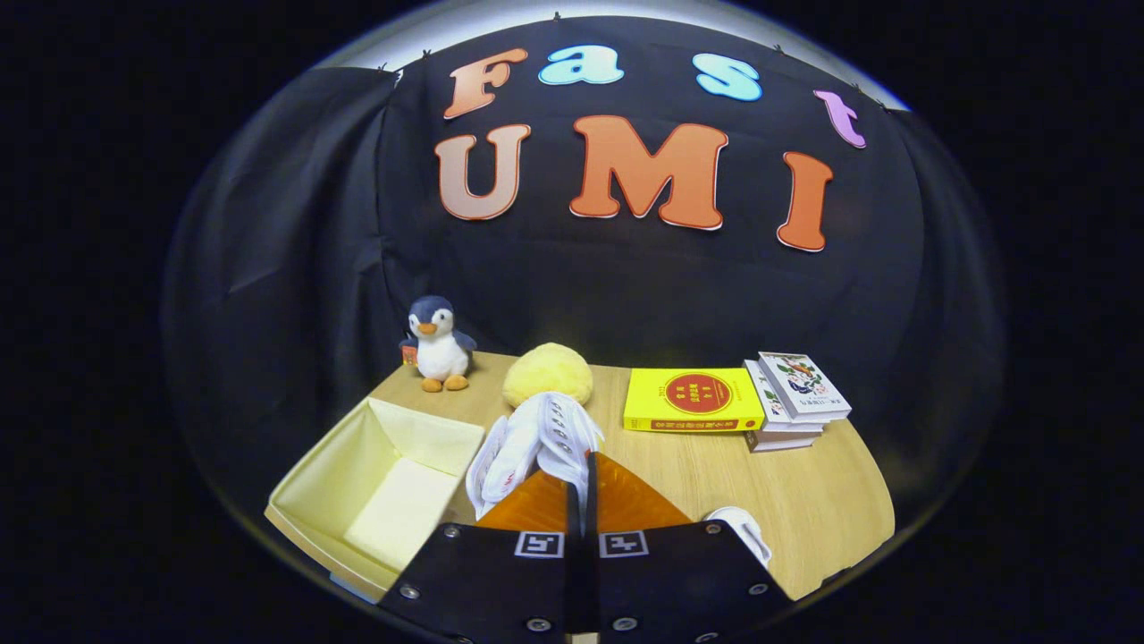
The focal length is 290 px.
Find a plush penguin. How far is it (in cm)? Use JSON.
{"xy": [442, 345], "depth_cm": 56.8}
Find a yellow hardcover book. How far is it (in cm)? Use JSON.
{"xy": [681, 399], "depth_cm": 51.6}
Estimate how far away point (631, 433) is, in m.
0.506
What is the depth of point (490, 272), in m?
0.790
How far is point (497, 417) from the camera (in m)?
0.526
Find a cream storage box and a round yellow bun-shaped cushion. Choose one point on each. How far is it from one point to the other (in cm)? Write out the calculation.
Cream storage box: pixel (395, 463), depth ≈ 35.8 cm
Round yellow bun-shaped cushion: pixel (550, 369), depth ≈ 49.9 cm
Difference across the image ≈ 29.8 cm
Depth difference = 49.9 - 35.8 = 14.1 cm
Distance = √(difference across the image² + depth difference²) = √(29.8² + 14.1²) = 33.0 cm
